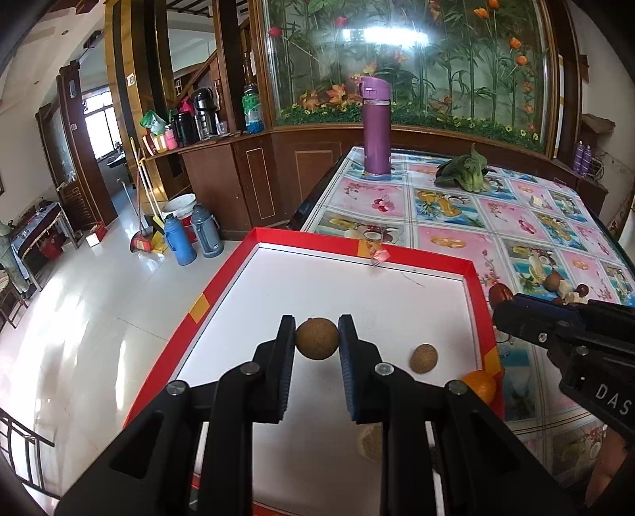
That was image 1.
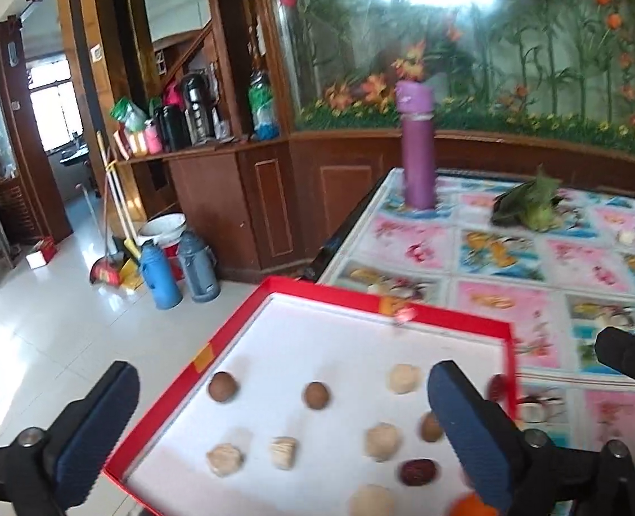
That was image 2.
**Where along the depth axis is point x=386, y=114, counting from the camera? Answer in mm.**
~1348 mm

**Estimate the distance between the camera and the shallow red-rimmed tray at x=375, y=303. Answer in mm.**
~337 mm

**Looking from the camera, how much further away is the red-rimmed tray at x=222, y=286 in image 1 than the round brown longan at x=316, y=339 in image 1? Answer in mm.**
~127 mm

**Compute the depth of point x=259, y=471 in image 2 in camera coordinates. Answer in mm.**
~208 mm

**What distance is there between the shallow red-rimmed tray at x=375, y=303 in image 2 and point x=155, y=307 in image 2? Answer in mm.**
~1654 mm

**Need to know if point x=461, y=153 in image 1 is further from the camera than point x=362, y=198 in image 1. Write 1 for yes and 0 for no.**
1

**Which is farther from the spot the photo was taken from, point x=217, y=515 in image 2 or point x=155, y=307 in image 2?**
point x=155, y=307 in image 2

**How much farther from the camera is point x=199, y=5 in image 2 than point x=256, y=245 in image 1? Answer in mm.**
3592 mm

